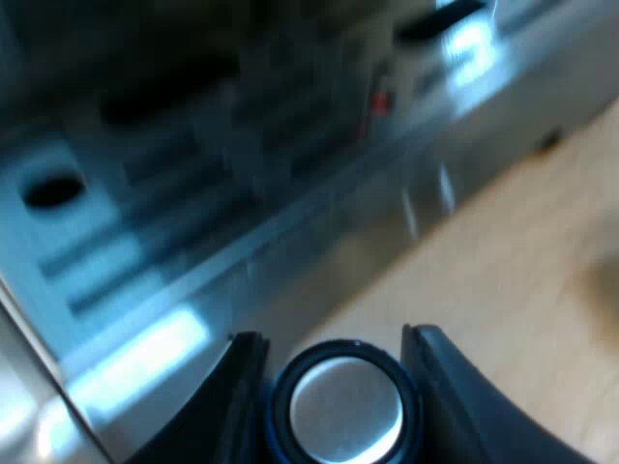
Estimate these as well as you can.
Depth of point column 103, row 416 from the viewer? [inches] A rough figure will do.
I'd say 6 in.
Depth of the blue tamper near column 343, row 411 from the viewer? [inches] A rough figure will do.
I'd say 4 in.
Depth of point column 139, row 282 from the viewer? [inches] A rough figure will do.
I'd say 7 in.
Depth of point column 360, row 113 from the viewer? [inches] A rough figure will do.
I'd say 8 in.
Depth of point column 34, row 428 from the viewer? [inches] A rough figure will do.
I'd say 6 in.
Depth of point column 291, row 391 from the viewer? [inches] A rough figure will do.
I'd say 4 in.
